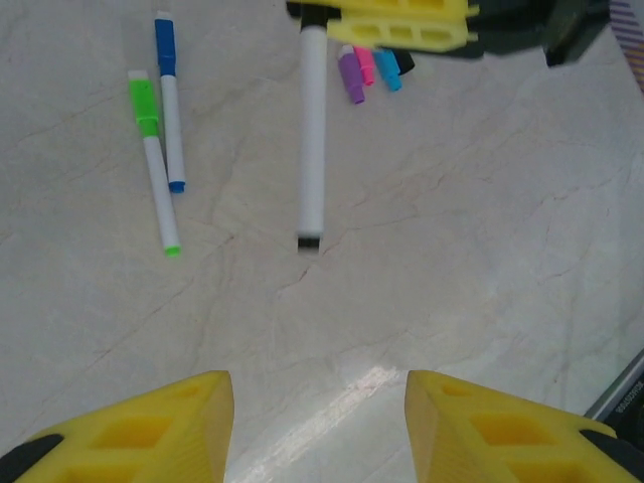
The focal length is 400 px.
Considering only the image, should the green-capped pen at (x=153, y=161) be slid left or right to align with the gripper? right
In the photo, does the blue-capped pen at (x=169, y=101) need to be moved right or left to come in line with the stationary gripper? right
